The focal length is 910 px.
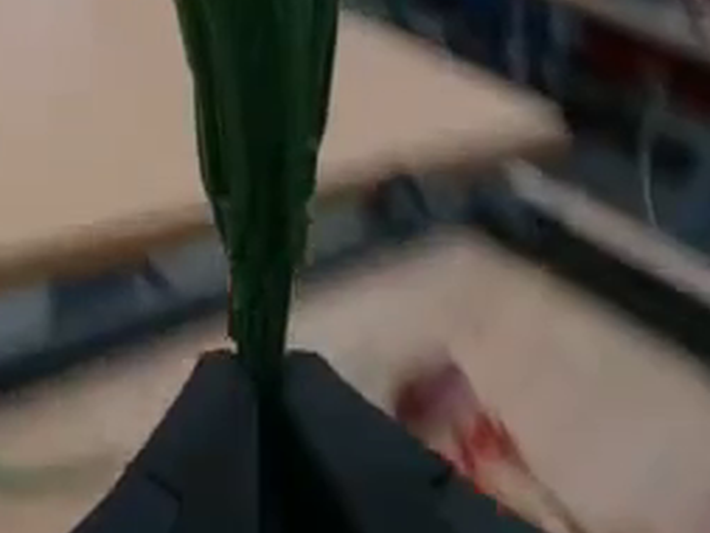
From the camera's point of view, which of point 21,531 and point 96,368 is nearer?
point 21,531

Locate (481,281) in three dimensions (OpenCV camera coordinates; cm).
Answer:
(8.8, 1.1, 69.2)

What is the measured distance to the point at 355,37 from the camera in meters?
1.167

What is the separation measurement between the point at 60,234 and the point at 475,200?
0.384 m

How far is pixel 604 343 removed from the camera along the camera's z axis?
672mm

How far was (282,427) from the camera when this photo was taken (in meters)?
0.090

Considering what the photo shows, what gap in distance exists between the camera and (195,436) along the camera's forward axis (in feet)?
0.265

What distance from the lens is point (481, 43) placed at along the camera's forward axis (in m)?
4.240

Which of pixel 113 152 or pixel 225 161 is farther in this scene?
pixel 113 152

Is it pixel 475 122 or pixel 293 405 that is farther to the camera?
pixel 475 122

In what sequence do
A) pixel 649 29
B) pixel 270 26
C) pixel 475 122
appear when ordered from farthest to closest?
1. pixel 649 29
2. pixel 475 122
3. pixel 270 26

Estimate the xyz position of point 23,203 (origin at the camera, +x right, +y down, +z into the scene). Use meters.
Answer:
(-0.206, -0.039, 0.542)

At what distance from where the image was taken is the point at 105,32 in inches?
34.69

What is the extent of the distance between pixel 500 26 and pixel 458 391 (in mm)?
3873

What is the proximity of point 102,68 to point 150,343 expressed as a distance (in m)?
0.391

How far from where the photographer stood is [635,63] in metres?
4.094

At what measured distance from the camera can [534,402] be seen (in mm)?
572

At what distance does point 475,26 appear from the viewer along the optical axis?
13.774 ft

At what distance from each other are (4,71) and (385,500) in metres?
0.727

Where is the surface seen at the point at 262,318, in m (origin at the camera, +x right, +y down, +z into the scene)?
(-0.010, 0.006, 0.100)

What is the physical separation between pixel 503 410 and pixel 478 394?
18 mm

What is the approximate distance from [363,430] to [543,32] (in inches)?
167.70

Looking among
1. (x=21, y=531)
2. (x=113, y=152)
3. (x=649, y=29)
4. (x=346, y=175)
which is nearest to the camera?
(x=21, y=531)
